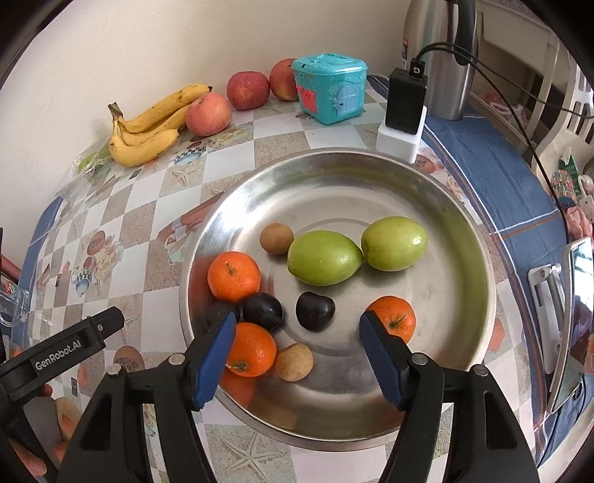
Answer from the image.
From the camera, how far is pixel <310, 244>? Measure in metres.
Roughly 0.151 m
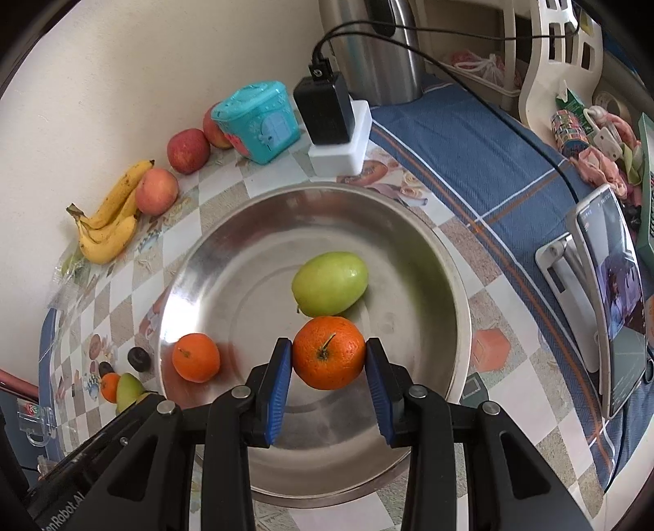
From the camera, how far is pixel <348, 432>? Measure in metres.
Roughly 0.141 m
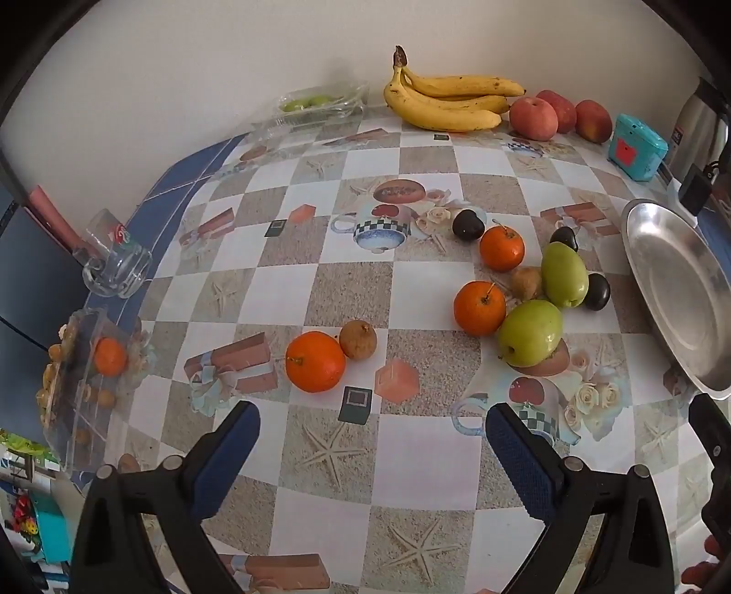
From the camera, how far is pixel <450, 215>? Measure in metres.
Roughly 0.242 m
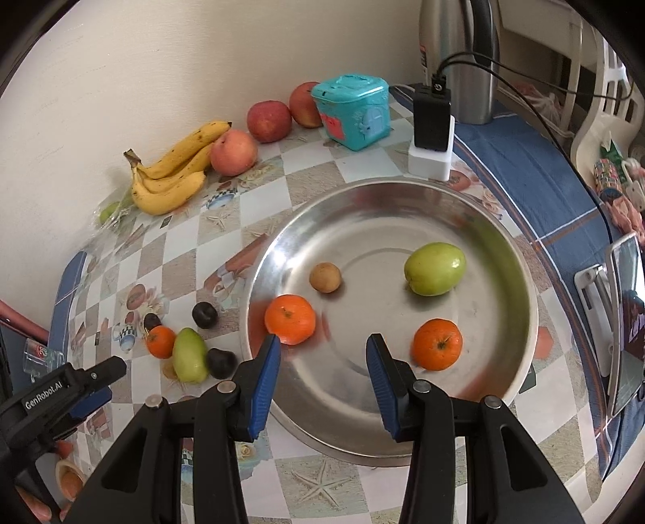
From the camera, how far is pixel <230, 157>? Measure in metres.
Roughly 0.297 m
